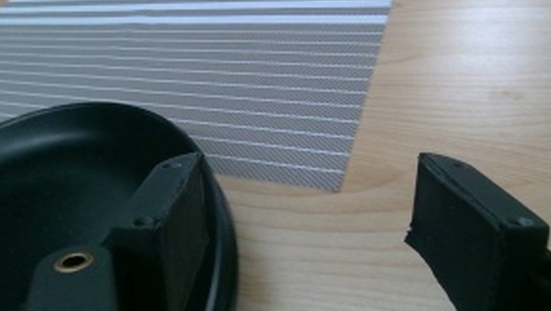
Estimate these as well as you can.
### depth check: the placemat seen at 206,35 beyond the spot at 225,130?
yes

